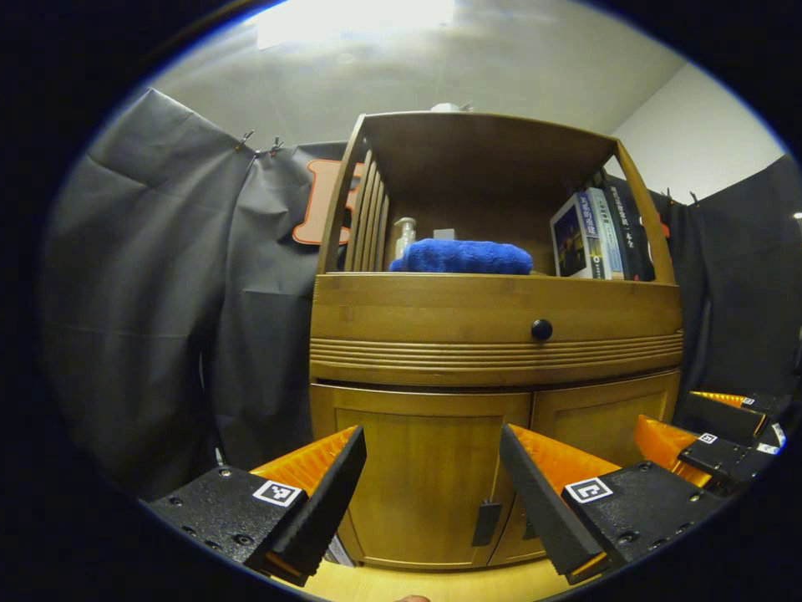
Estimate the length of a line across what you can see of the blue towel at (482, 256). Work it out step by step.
Physical size ≈ 17.1 cm
Edge pixels: (404, 255), (531, 258)
Size in the image = √((531 - 404)² + (258 - 255)²) = 127 px
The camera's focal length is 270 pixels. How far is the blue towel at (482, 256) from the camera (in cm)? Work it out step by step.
Distance = focal length × physical size / size in the image = 270 × 17.1 / 127 = 36.4 cm
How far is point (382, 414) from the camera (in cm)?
28.7
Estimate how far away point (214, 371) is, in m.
0.46
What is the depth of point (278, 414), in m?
0.54
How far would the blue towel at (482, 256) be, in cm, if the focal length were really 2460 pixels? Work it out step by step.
Distance = focal length × physical size / size in the image = 2460 × 17.1 / 127 = 331.2 cm
